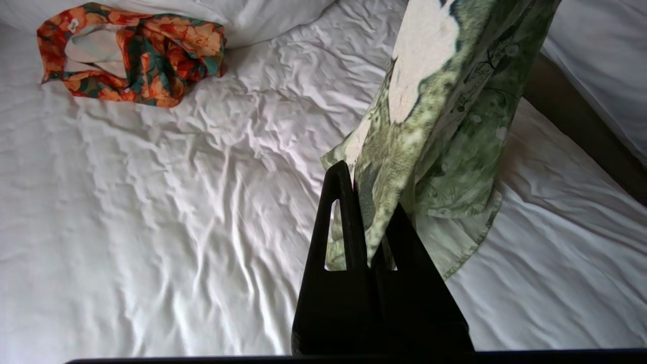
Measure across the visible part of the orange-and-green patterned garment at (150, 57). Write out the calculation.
Actual size ≈ 45.9 cm
Edge pixels: (38, 43), (223, 67)
Size in pixels = √((223 − 38)² + (67 − 43)²) = 187 px
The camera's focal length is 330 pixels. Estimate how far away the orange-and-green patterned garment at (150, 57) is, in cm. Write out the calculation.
Distance from the camera = focal length × actual size / size in pixels = 330 × 45.9 / 187 = 81.0 cm
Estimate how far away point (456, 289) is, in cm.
53.9
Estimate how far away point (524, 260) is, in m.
0.56
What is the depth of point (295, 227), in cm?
60.5
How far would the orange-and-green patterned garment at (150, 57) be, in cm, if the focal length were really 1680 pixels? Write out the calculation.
Distance from the camera = focal length × actual size / size in pixels = 1680 × 45.9 / 187 = 412.4 cm
